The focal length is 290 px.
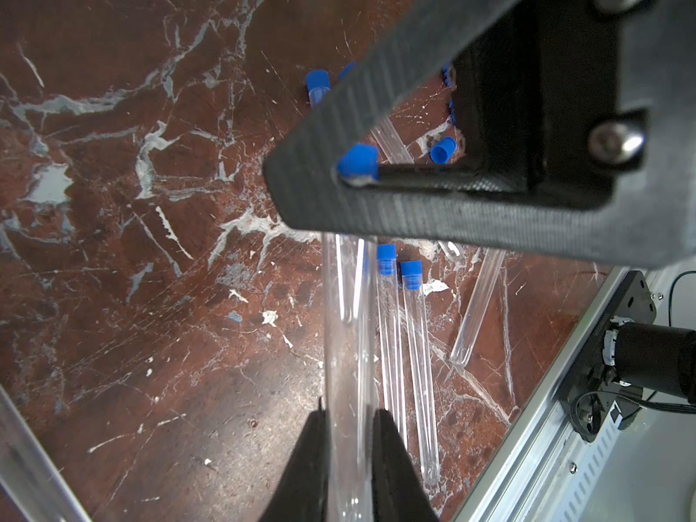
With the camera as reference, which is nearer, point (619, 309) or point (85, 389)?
point (85, 389)

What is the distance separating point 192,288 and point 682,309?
63.5 cm

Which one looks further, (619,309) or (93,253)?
(619,309)

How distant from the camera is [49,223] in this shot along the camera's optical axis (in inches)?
5.64

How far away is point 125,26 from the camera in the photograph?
158mm

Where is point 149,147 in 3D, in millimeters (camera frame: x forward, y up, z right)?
(161, 58, -109)

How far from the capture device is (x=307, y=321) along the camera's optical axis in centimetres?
19.4

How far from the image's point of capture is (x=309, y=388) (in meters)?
0.194

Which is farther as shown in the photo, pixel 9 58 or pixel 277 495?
pixel 9 58

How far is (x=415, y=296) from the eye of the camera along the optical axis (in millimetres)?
231

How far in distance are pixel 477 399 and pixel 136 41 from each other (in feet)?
1.100

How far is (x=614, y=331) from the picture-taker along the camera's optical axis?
320mm

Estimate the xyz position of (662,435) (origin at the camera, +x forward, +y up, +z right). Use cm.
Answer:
(38.8, -21.8, 42.0)

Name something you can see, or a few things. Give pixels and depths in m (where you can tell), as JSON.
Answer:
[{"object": "counter", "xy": [115, 226], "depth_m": 0.154}, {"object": "clear tube", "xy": [349, 316]}]

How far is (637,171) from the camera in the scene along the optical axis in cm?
4.9

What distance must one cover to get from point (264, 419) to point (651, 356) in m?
0.368

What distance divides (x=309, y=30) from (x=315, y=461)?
9.25 inches

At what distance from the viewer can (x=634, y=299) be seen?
1.156 ft
